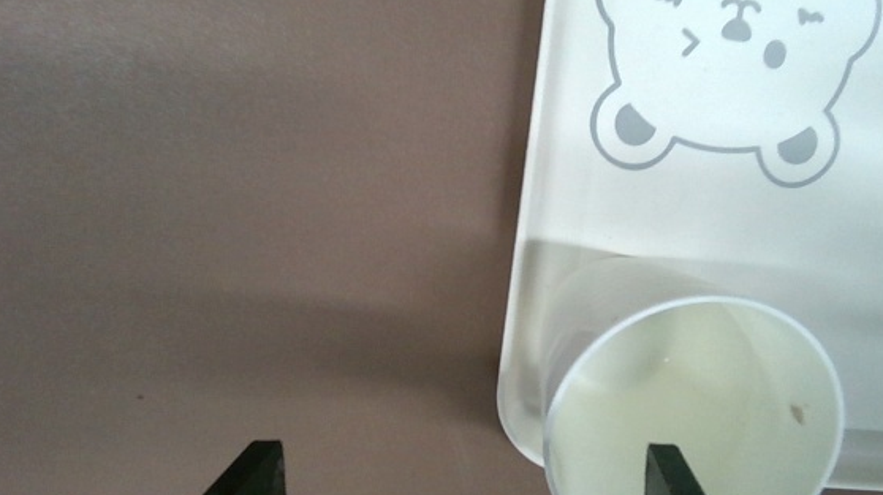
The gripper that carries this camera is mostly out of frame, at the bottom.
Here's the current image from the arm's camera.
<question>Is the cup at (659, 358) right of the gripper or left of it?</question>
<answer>right</answer>
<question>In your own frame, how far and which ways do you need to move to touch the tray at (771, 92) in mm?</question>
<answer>right 106, then up 112, then forward 64</answer>
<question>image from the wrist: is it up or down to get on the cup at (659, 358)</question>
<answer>up</answer>
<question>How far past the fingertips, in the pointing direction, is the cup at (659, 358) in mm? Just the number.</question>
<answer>68</answer>
